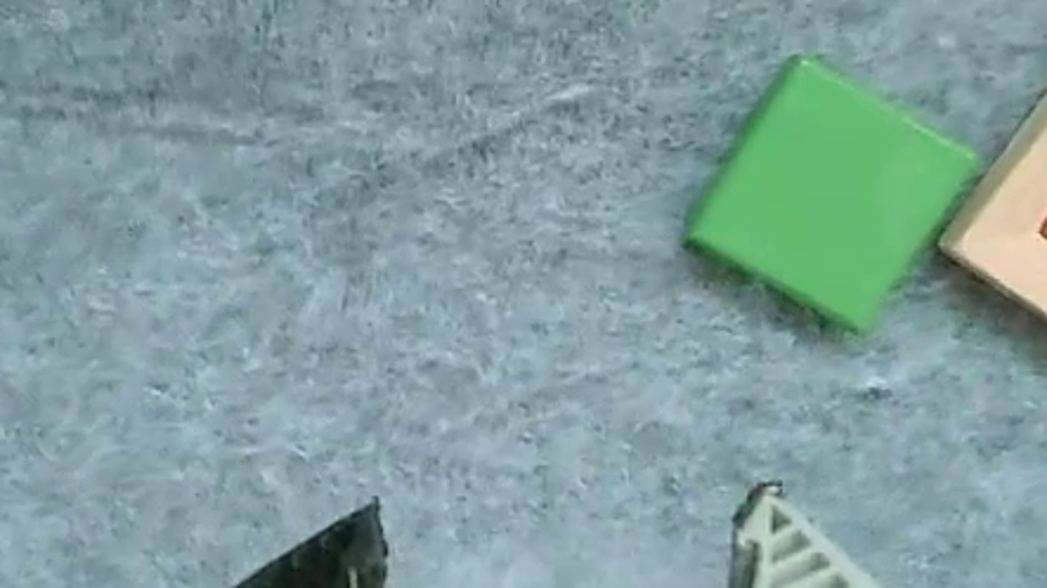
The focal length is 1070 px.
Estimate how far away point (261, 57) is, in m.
0.189
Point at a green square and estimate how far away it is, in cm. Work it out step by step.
Location: (833, 197)
Opposite edges: (773, 287), (891, 102)
Size in the image = sqrt((891 - 773)^2 + (287 - 102)^2) = 219 px
Physical size: about 3.5 cm
Depth = focal length * physical size / size in the image = 1070 * 3.5 / 219 = 17.1 cm
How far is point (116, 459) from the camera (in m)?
0.209
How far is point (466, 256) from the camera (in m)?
0.194
